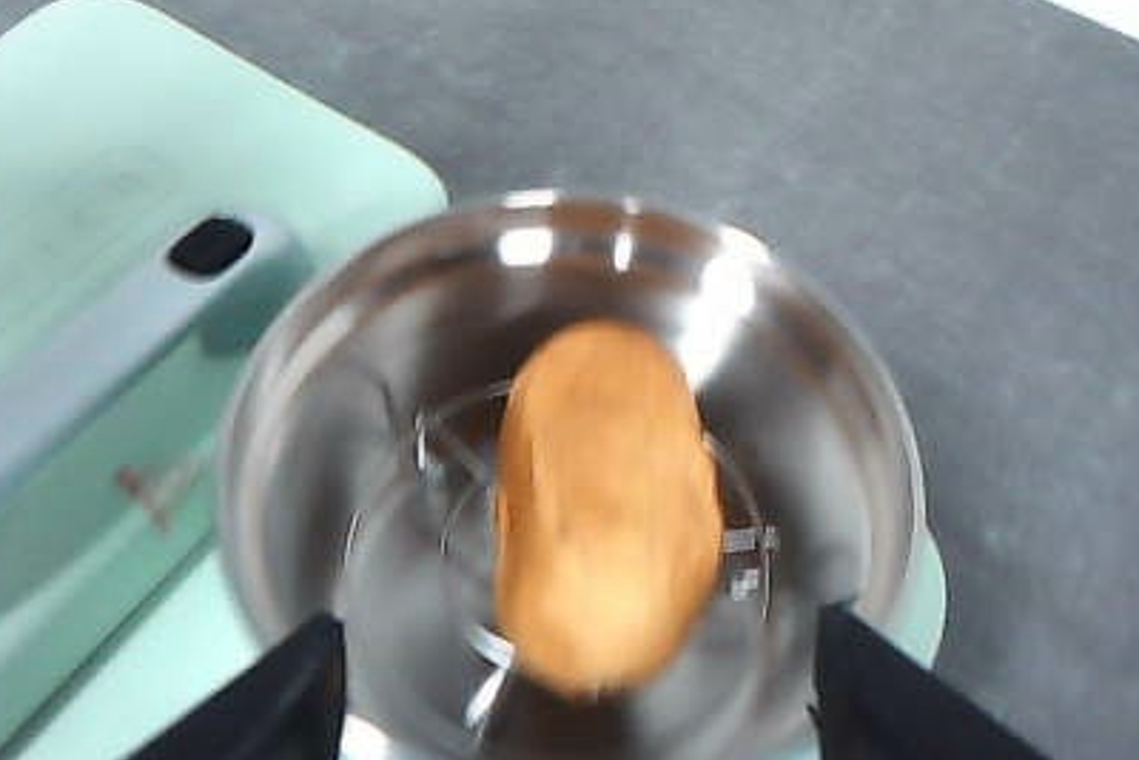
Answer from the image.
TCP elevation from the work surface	10.6in
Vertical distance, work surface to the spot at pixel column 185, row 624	2.2in
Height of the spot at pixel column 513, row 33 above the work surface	0.0in
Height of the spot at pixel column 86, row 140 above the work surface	3.5in
